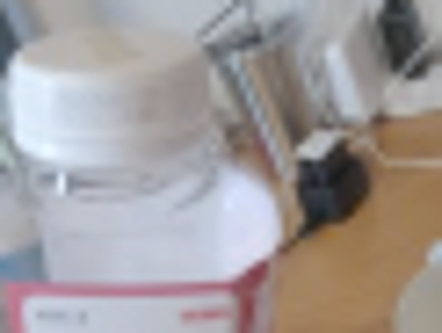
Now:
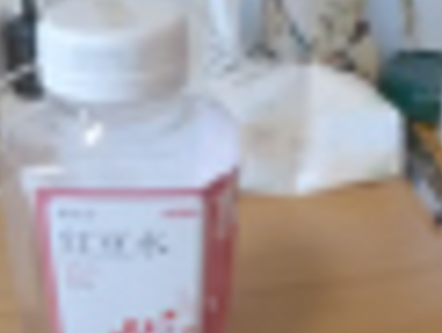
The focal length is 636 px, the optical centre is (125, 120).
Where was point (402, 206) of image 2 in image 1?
out of view
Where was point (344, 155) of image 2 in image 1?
out of view
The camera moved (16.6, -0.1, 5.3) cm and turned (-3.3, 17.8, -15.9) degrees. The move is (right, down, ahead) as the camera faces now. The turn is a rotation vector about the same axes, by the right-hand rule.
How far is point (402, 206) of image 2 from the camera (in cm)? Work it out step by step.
Match in image 1: out of view, so can't triangulate
Depth: about 40.6 cm
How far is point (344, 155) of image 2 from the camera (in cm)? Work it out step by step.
Match in image 1: out of view, so can't triangulate
Depth: about 41.9 cm
